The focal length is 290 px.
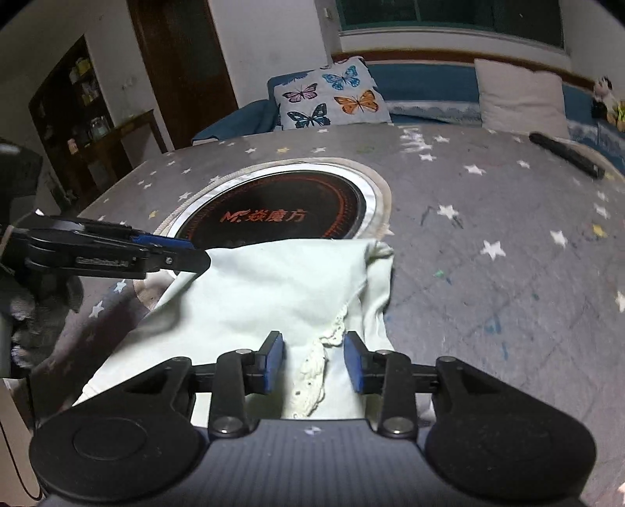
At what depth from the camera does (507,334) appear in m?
0.161

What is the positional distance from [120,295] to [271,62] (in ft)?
6.898

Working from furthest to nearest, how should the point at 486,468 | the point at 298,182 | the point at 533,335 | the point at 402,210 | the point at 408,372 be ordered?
the point at 298,182 > the point at 402,210 > the point at 533,335 > the point at 408,372 > the point at 486,468

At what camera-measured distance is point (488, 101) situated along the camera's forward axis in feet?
3.999

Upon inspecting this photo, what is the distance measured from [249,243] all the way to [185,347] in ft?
0.507

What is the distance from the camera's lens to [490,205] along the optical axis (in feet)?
0.870

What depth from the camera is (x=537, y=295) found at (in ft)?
0.573

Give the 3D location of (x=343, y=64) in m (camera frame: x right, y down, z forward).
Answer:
(0.187, -1.230, 1.416)

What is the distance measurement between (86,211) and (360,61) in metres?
1.617

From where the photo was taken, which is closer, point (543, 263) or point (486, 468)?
point (486, 468)

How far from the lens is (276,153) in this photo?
48.5 cm

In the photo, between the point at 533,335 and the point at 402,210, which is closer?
the point at 533,335

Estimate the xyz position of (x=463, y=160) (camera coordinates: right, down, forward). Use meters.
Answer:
(0.215, -0.157, 0.352)

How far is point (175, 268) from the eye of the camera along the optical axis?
0.195 meters

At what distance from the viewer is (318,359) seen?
141mm

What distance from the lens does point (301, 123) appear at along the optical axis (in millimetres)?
1448

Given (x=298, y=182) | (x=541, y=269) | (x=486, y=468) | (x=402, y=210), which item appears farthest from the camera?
(x=298, y=182)

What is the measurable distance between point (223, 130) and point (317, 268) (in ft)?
5.035

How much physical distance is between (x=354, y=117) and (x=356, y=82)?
0.243 meters

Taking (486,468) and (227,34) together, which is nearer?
(486,468)

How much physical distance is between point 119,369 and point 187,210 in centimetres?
29.5

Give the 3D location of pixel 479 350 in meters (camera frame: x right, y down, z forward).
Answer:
(0.108, 0.052, 0.160)

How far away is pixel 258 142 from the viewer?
0.568 meters
